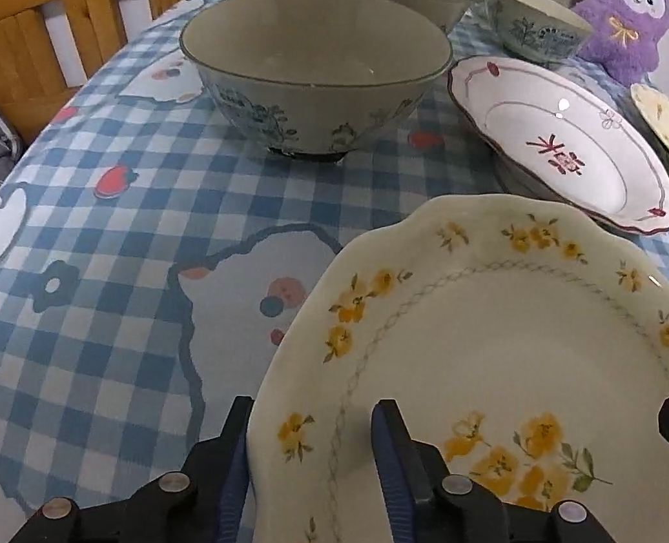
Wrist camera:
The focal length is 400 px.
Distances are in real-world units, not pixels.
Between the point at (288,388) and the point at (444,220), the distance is 86mm.
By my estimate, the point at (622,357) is 142mm from the camera.
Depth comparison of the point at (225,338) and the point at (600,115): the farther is the point at (600,115).
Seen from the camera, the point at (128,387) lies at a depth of 135mm.
